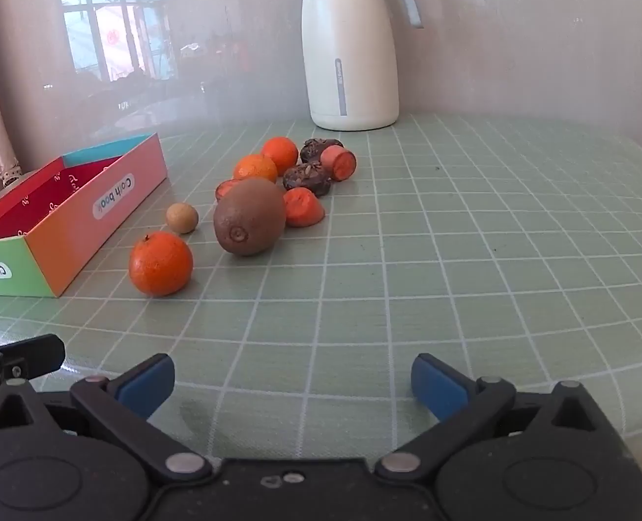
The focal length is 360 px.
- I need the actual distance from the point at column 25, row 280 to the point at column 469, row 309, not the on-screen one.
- 0.310 m.
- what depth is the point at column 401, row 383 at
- 0.152 m.
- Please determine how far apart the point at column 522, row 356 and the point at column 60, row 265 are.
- 0.309 m.
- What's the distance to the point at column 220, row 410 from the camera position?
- 0.146 m.
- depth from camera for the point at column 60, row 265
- 0.229 m.
